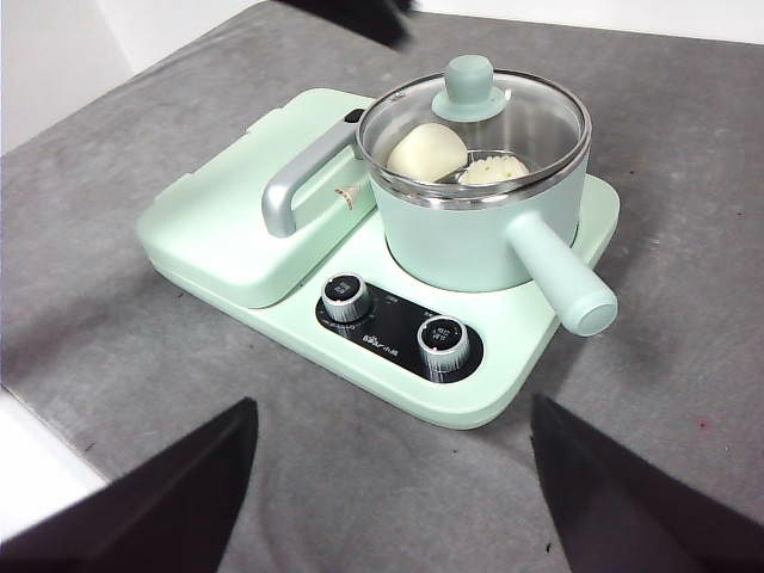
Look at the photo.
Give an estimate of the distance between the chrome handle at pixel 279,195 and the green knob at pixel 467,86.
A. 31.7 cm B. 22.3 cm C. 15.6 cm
C
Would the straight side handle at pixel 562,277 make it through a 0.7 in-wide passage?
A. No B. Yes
A
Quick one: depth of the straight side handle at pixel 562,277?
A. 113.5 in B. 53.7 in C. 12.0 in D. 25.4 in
C
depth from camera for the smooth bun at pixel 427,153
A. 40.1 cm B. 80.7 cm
A
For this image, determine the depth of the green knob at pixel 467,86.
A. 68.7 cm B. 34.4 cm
B
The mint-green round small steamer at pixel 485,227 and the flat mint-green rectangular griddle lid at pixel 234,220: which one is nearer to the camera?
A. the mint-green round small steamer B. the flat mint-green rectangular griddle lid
A
